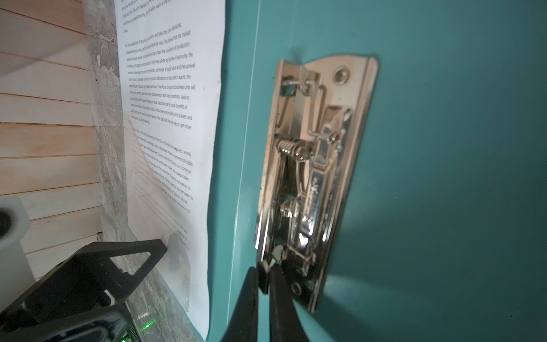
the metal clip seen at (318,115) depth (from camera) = 7.1 cm.
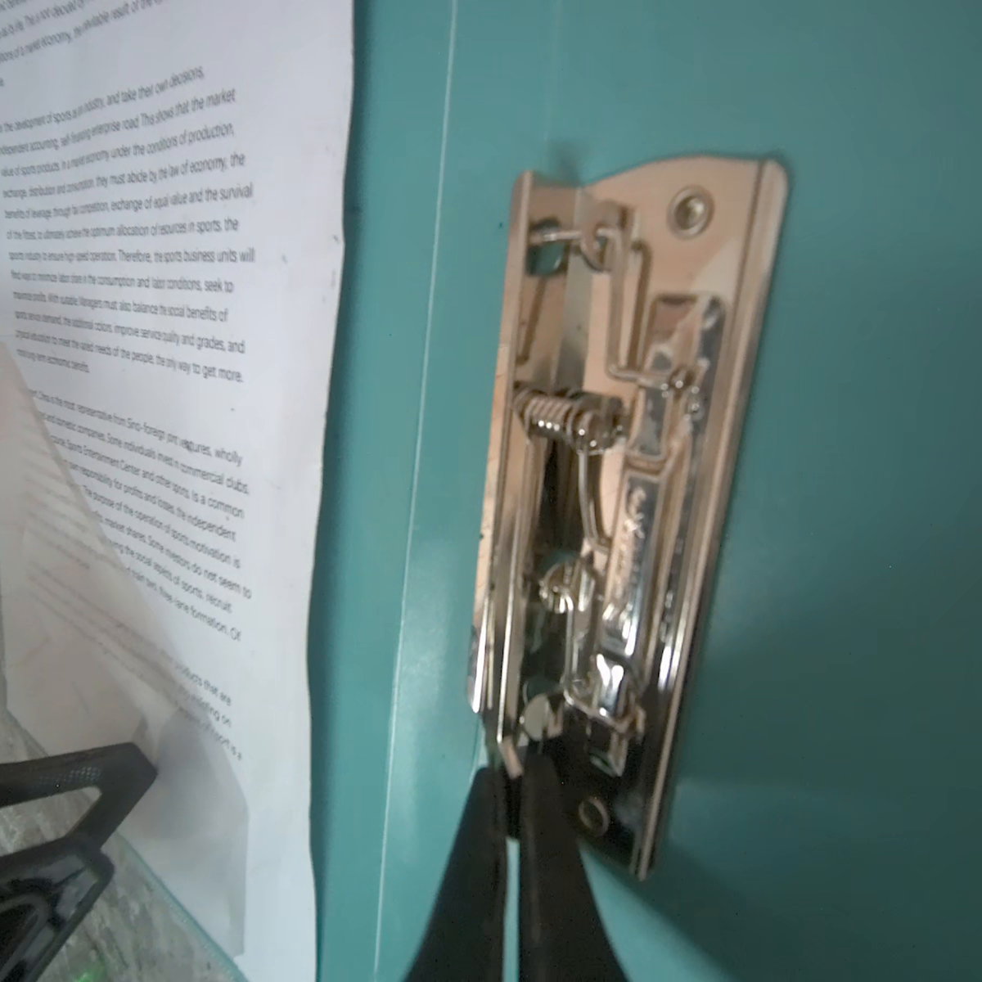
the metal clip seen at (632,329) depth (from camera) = 7.6 cm.
